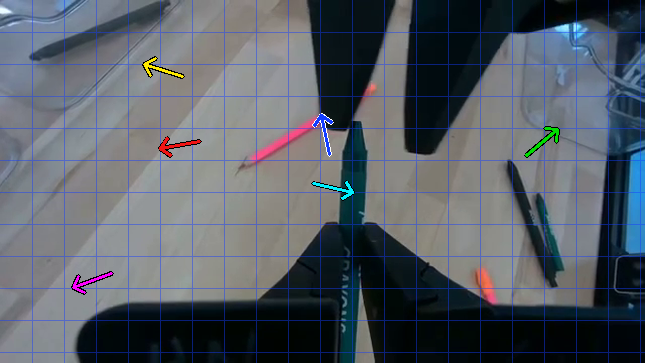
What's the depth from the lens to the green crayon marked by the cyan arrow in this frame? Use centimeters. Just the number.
10.1

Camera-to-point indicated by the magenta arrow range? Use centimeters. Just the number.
26.1

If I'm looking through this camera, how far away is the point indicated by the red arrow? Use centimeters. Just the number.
31.6

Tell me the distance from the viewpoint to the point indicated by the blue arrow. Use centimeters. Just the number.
9.1

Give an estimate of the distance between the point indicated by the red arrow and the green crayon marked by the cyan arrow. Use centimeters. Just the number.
27.5

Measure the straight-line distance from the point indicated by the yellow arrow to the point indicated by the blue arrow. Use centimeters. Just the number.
33.6

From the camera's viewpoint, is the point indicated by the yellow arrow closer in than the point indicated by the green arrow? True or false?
true

